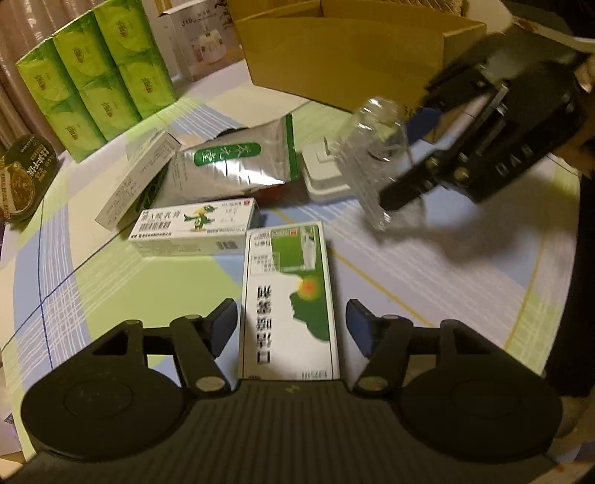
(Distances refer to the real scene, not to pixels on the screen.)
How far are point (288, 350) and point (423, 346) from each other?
8.3cm

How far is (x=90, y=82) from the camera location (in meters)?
0.334

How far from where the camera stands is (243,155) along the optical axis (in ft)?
0.761

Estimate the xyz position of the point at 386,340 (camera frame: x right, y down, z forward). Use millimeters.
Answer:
(30, 33, 81)

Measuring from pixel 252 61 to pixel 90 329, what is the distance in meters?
0.442

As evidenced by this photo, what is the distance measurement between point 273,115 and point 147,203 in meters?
0.207

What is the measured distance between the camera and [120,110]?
0.408m

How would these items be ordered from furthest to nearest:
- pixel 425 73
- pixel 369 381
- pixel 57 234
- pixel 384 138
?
pixel 57 234
pixel 425 73
pixel 384 138
pixel 369 381

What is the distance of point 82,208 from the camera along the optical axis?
0.319m

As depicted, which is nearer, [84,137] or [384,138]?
[384,138]

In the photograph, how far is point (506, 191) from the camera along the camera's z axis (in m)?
0.220

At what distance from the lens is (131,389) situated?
0.051 meters

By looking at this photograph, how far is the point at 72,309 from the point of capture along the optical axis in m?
0.219

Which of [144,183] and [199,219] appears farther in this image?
[144,183]

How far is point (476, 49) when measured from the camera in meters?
0.130

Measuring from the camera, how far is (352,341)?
17.0 centimetres

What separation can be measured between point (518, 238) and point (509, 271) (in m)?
0.040

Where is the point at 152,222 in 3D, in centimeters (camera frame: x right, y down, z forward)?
(-13.2, -1.4, 23.8)

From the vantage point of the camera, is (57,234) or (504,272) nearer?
(504,272)

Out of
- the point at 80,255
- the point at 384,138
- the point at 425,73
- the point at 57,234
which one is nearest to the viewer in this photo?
the point at 384,138

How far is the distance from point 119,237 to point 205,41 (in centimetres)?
46.6

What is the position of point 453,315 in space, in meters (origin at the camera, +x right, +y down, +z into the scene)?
(0.112, 0.055, 0.165)

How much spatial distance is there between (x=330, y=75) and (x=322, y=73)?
0.045ft
